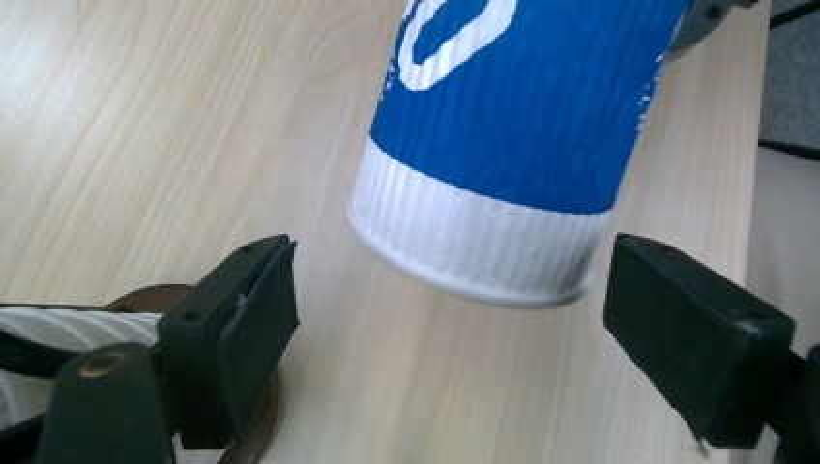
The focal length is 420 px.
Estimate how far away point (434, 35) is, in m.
0.088
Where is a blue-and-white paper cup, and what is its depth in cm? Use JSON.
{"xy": [523, 76], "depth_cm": 8.5}
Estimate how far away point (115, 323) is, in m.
0.141
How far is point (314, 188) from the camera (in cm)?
23.0
